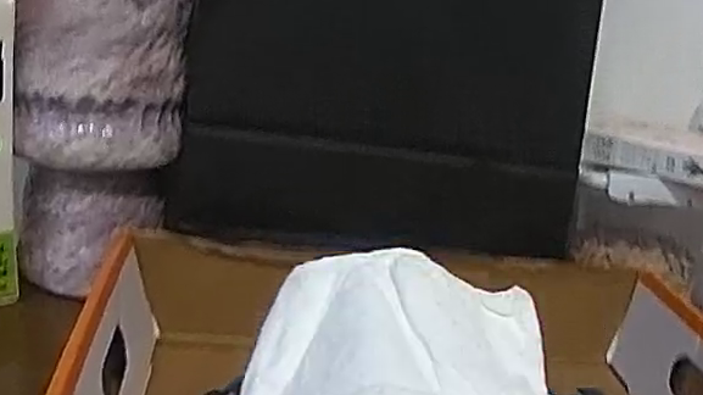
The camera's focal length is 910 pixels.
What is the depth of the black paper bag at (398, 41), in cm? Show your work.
Physical size ≈ 25.9 cm
Edges: (193, 14), (594, 68)
Size in pixels = √((594 - 193)² + (68 - 14)²) = 405 px
Depth = focal length × physical size / size in pixels = 910 × 25.9 / 405 = 58.2 cm
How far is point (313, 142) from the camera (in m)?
0.584
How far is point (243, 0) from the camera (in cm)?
56.2
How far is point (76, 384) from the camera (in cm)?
35.4
